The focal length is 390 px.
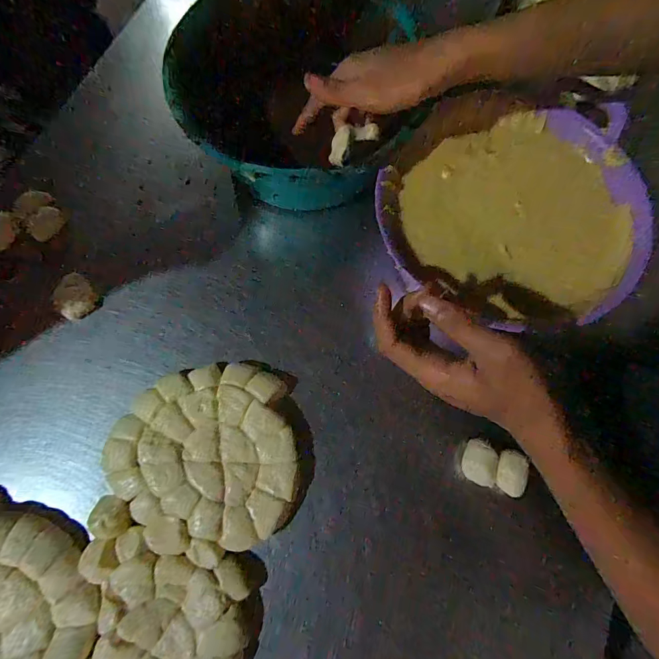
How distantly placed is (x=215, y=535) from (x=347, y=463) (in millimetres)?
156

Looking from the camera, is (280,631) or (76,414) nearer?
(280,631)

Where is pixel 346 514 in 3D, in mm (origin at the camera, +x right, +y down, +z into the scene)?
(18, 202, 420)

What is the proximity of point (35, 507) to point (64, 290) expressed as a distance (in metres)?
0.25

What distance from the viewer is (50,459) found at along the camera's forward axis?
43.3 centimetres

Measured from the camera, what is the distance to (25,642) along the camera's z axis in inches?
14.24

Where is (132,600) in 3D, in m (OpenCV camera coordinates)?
(-0.191, 0.264, 0.375)

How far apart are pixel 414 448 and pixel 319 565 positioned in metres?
0.16

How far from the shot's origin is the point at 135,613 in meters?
0.37

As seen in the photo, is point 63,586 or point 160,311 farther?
point 160,311

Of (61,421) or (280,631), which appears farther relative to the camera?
(61,421)

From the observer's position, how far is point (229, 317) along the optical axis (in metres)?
0.49

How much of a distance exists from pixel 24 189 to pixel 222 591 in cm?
52.6

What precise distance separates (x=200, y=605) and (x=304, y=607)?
4.06 inches

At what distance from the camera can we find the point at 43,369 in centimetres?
45.6

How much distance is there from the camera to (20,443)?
43.7 centimetres

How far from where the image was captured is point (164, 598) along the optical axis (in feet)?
1.24

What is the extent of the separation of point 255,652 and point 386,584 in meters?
0.14

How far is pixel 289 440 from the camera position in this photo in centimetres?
42.5

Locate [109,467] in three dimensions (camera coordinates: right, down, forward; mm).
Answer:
(-234, 146, 409)

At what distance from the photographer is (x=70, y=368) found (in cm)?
45.7
